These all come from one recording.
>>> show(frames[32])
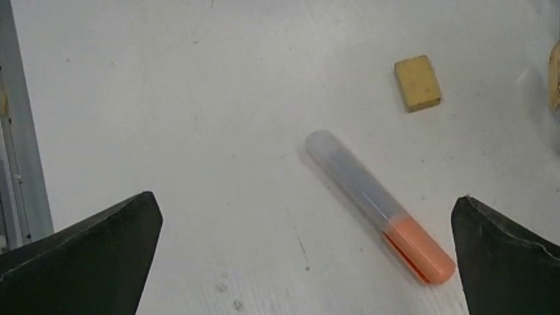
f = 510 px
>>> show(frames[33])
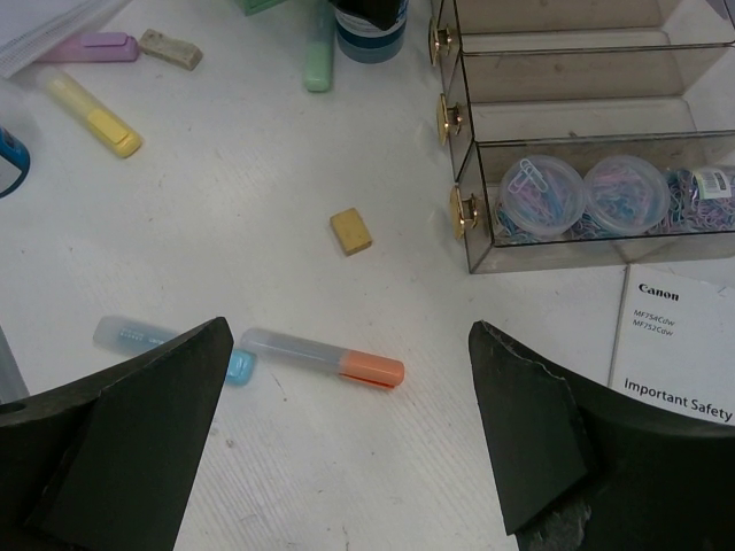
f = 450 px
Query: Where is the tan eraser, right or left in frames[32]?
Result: Right
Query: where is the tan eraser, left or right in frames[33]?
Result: Left
